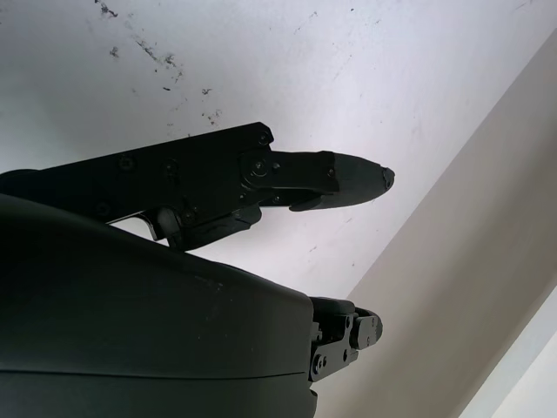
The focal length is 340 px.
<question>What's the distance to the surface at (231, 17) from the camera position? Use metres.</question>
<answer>around 0.201 metres</answer>
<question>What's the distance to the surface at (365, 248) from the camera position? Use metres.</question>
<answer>around 0.514 metres</answer>
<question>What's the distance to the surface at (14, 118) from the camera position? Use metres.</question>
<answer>around 0.153 metres</answer>
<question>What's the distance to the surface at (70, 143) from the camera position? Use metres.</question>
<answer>around 0.175 metres</answer>
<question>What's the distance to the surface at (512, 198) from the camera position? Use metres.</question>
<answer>around 0.606 metres</answer>
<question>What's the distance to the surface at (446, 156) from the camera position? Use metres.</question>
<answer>around 0.574 metres</answer>
